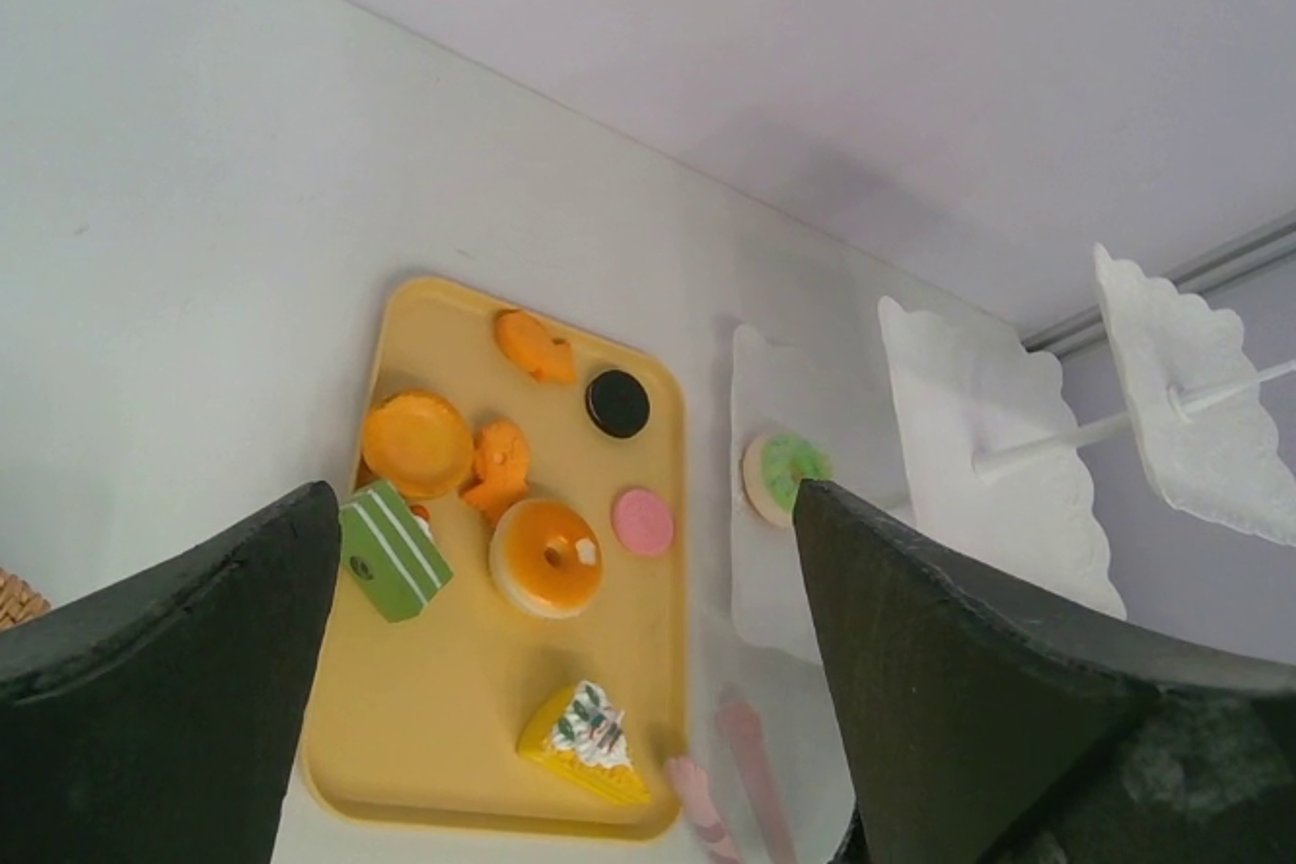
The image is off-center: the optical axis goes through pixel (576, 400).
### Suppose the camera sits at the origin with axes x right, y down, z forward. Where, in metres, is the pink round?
(0.044, 0.080, 0.542)

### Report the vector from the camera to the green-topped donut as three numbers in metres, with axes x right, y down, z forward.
(0.151, 0.044, 0.599)

